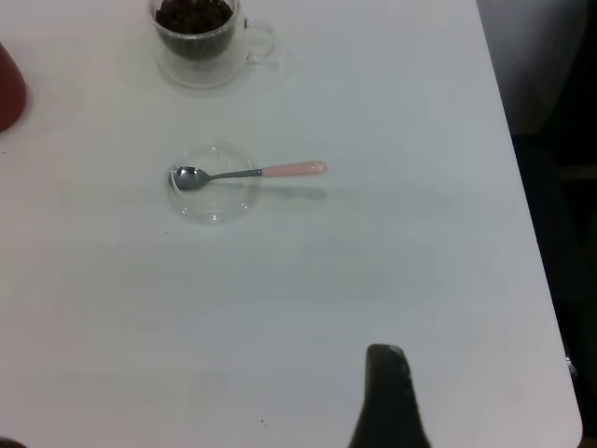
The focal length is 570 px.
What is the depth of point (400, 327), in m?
0.47
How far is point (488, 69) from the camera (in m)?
0.61
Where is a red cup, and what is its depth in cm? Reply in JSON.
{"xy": [13, 92], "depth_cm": 54.4}
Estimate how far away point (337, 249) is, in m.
0.51
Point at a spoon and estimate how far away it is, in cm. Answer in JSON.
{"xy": [189, 177], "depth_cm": 52.3}
